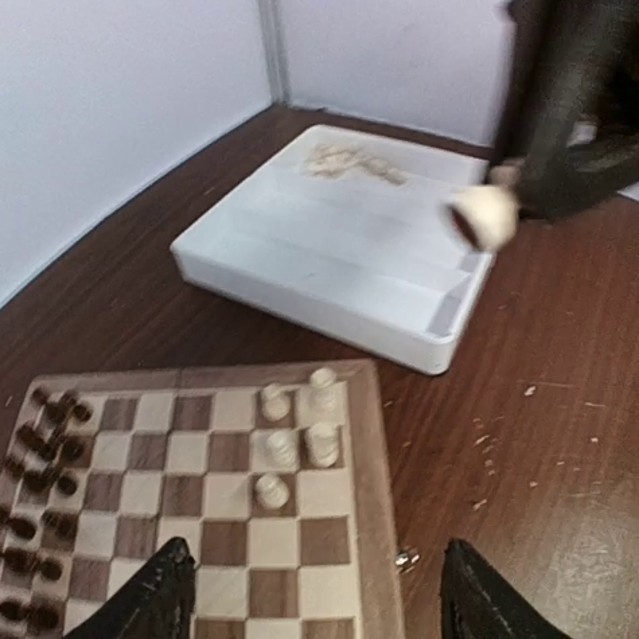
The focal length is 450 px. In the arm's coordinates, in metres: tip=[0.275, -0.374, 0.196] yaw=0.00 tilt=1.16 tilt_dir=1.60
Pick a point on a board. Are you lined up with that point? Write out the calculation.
Board: pixel (174, 458)
Going straight down, the gripper lands at: (342, 622)
Offset right in the image ≈ -0.108 m
Offset up in the image ≈ 0.102 m
Image right, in the arm's axes = (cos(yaw), sin(yaw)) = (cos(0.00), sin(0.00)) = (1.000, 0.000)
Image up, in the arm's axes = (-sin(yaw), cos(yaw)) = (0.000, 1.000)
Move = offset right · image right + offset up · image up = -0.108 · (1.000, 0.000) + 0.102 · (0.000, 1.000) = (-0.108, 0.102) m
Goal = tip + move = (0.275, -0.374) + (-0.108, 0.102) = (0.167, -0.272) m
Length of the move = √((-0.108)² + 0.102²) = 0.149 m
Lined up (within 0.02 m)? 0.149 ≥ 0.02, so no
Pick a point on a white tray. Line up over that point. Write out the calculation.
White tray: pixel (357, 256)
Going straight down, the gripper lands at: (342, 622)
Offset right in the image ≈ 0.024 m
Offset up in the image ≈ 0.317 m
Image right, in the arm's axes = (cos(yaw), sin(yaw)) = (cos(0.00), sin(0.00)) = (1.000, 0.000)
Image up, in the arm's axes = (-sin(yaw), cos(yaw)) = (0.000, 1.000)
Move = offset right · image right + offset up · image up = 0.024 · (1.000, 0.000) + 0.317 · (0.000, 1.000) = (0.024, 0.317) m
Goal = tip + move = (0.275, -0.374) + (0.024, 0.317) = (0.299, -0.057) m
Length of the move = √(0.024² + 0.317²) = 0.318 m
Lined up before moving (within 0.02 m)? 0.318 ≥ 0.02, so no
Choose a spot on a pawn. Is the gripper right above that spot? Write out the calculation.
Pawn: pixel (272, 491)
Going straight down, the gripper lands at: (342, 622)
Offset right in the image ≈ -0.039 m
Offset up in the image ≈ 0.075 m
Image right, in the arm's axes = (cos(yaw), sin(yaw)) = (cos(0.00), sin(0.00)) = (1.000, 0.000)
Image up, in the arm's axes = (-sin(yaw), cos(yaw)) = (0.000, 1.000)
Move = offset right · image right + offset up · image up = -0.039 · (1.000, 0.000) + 0.075 · (0.000, 1.000) = (-0.039, 0.075) m
Goal = tip + move = (0.275, -0.374) + (-0.039, 0.075) = (0.236, -0.299) m
Length of the move = √((-0.039)² + 0.075²) = 0.085 m
Lined up (within 0.02 m)? 0.085 ≥ 0.02, so no
